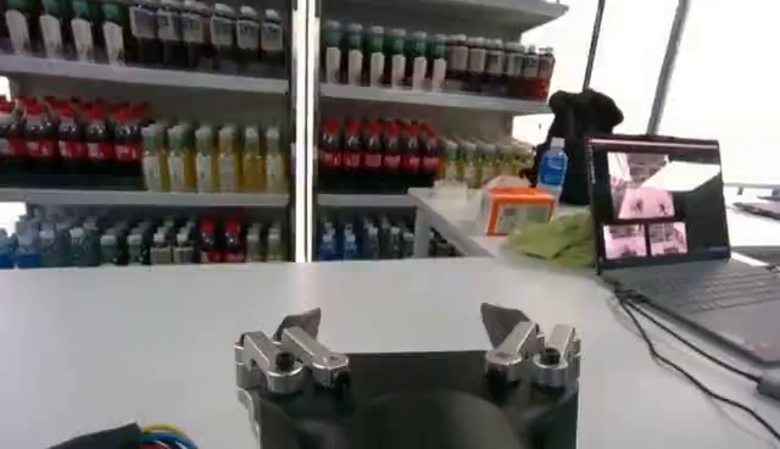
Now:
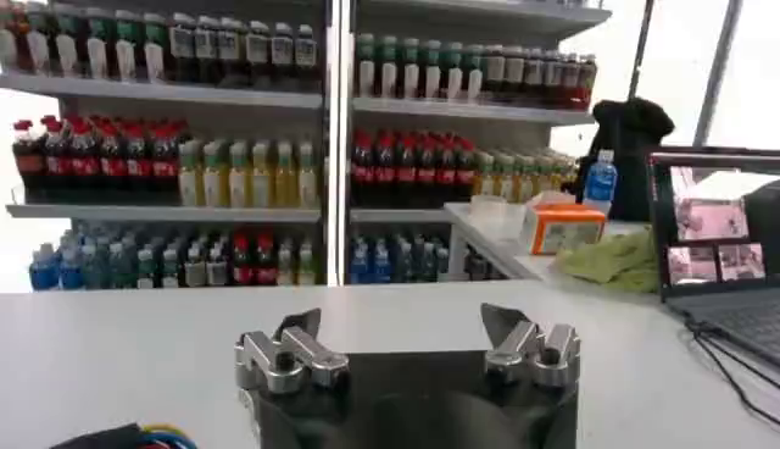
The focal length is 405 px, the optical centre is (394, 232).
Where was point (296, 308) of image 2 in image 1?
[262, 281]
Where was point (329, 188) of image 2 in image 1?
[297, 173]
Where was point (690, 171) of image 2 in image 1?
[624, 156]
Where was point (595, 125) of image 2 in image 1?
[551, 114]
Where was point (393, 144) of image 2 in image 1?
[360, 131]
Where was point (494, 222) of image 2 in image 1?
[455, 206]
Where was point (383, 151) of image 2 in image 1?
[350, 138]
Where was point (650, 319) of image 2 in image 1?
[586, 289]
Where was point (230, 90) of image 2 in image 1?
[194, 74]
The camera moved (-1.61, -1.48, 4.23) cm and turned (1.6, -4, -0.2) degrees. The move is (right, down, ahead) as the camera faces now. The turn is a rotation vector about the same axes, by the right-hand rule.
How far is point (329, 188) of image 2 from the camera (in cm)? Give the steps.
In image 1: (297, 173)
Lens distortion: small
With the camera's turn undone = (297, 173) rotated by (-1.6, 4, 0.2) degrees = (327, 185)
Disparity in y = 185 - 188 = -3 px, too small to triangulate
Estimated depth ≈ 120.8 cm
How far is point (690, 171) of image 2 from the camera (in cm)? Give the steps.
In image 1: (624, 156)
Lens distortion: small
With the camera's turn undone = (624, 156) rotated by (-1.6, 4, 0.2) degrees = (662, 165)
Disparity in x = 662 - 690 = -28 px
Pixels from centre = 662 - 394 = 268 px
Depth = (focal length · move right - pixels from centre · move ahead) / disparity = (405 · (-1.61) - 268 · 4.23) / (-28) = (-652.05 - 1133.64) / (-28) = -1785.69 / (-28) = 63.8 cm
